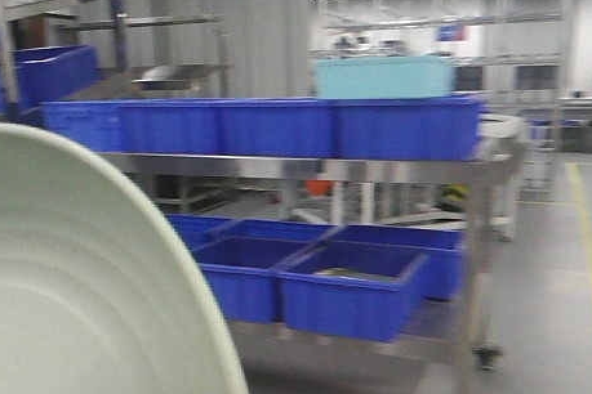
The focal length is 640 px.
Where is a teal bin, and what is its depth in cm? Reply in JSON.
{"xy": [384, 75], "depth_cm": 149.9}
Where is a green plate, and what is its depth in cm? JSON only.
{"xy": [12, 372], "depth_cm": 15.3}
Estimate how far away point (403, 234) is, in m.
2.100
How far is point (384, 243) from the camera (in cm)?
208.8
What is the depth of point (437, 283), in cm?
192.7
